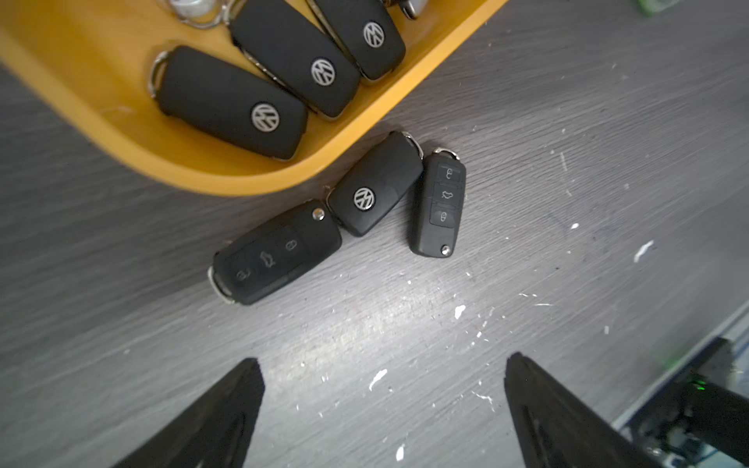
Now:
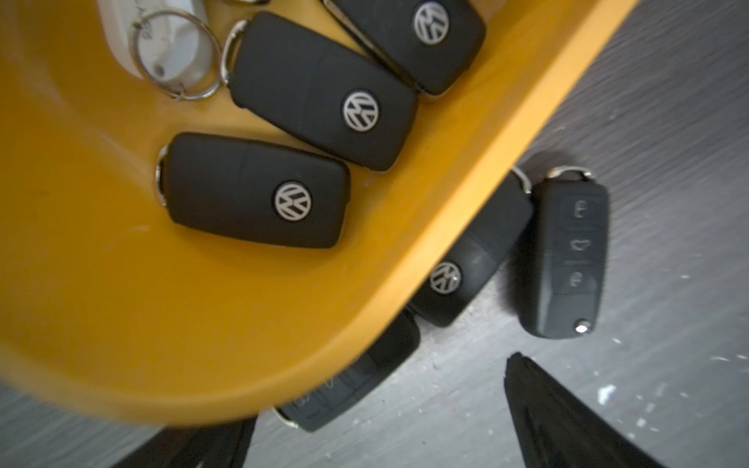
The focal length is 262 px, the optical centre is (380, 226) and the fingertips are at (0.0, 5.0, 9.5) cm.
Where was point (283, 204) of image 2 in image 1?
[257, 117]
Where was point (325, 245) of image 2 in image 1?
[283, 157]
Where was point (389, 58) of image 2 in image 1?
[345, 47]
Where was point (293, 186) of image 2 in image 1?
[267, 107]
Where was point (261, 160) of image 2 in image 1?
[246, 82]
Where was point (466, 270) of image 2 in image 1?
[378, 195]
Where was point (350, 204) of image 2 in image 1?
[305, 135]
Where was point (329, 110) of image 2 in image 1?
[302, 64]
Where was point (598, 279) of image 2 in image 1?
[456, 220]
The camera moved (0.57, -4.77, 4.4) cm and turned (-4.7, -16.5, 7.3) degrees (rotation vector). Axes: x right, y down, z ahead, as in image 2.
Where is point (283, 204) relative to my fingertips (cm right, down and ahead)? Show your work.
Match in image 1: (257, 117)
Lens distortion: small, but non-square pixels can throw off triangulation
Depth ≈ 9.1 cm
Right of the camera = (x - centre x) · depth / focal length = (283 - 380) · 9.1 / 262 = -3.4 cm
Down from the camera = (y - centre y) · depth / focal length = (204 - 226) · 9.1 / 262 = -0.8 cm
Offset = (right, down, depth) - fingertips = (-3.4, -0.8, 9.1) - (0.0, 5.0, 9.5) = (-3.4, -5.8, -0.4) cm
Between the fingers? no
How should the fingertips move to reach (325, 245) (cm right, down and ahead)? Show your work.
Match in image 1: (283, 157)
Lens distortion: small, but non-square pixels can throw off triangulation
Depth ≈ 9.4 cm
Right of the camera = (x - centre x) · depth / focal length = (325 - 380) · 9.4 / 262 = -2.0 cm
Down from the camera = (y - centre y) · depth / focal length = (245 - 226) · 9.4 / 262 = 0.7 cm
Offset = (right, down, depth) - fingertips = (-2.0, 0.7, 9.4) - (0.0, 5.0, 9.5) = (-2.0, -4.3, -0.1) cm
Between the fingers? no
